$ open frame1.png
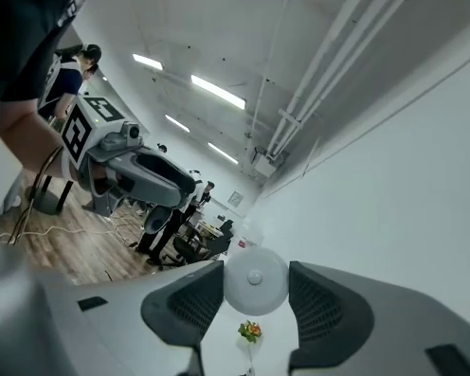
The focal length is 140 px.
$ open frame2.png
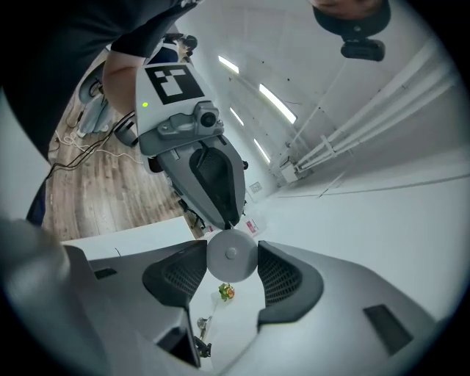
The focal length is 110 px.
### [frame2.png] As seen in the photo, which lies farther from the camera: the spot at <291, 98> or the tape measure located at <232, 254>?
the spot at <291, 98>

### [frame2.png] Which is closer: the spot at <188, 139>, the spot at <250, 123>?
the spot at <188, 139>

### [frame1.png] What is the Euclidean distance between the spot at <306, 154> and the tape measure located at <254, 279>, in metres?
1.92 metres

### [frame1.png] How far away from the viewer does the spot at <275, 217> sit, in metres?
1.49 metres

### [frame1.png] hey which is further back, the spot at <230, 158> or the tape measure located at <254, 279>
the spot at <230, 158>

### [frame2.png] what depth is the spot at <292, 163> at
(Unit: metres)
2.93 metres

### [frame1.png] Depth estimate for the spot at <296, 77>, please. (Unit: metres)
1.75 metres

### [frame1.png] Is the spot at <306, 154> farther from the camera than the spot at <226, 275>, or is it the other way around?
the spot at <306, 154>

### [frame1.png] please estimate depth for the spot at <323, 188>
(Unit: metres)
0.81 metres

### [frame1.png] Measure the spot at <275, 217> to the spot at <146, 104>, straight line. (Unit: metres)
5.98 metres

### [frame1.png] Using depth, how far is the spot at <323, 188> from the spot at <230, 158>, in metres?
4.41 metres

